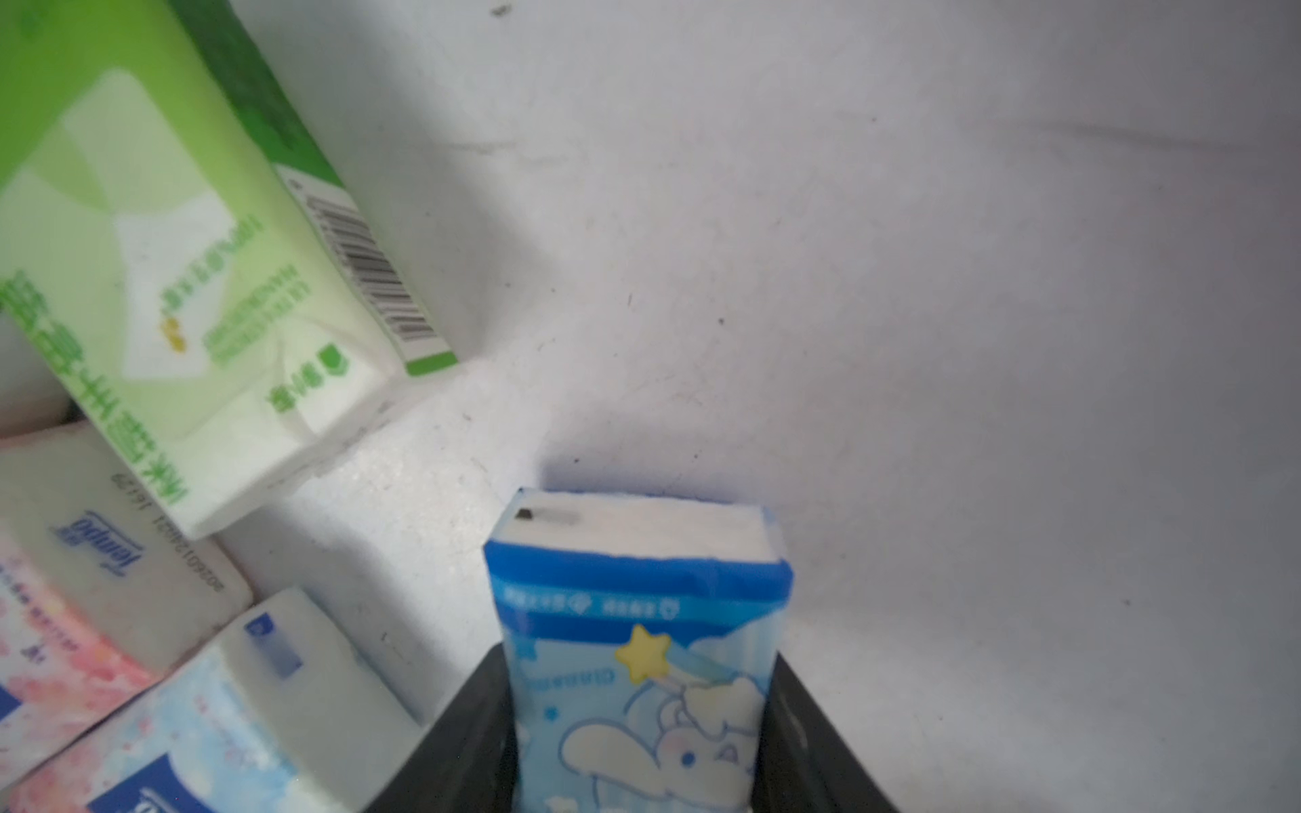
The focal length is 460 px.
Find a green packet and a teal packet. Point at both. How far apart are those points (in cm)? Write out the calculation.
Green packet: pixel (205, 295), depth: about 6.7 cm
Teal packet: pixel (639, 588), depth: about 6.9 cm
Gap across the image: about 7.6 cm
Depth gap = 6.9 - 6.7 = 0.2 cm
Total distance = sqrt(gap across the image^2 + depth gap^2) = sqrt(7.6^2 + 0.2^2) = 7.6 cm
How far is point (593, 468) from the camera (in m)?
0.099
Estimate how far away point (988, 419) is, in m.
0.091
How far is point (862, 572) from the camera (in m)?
0.100
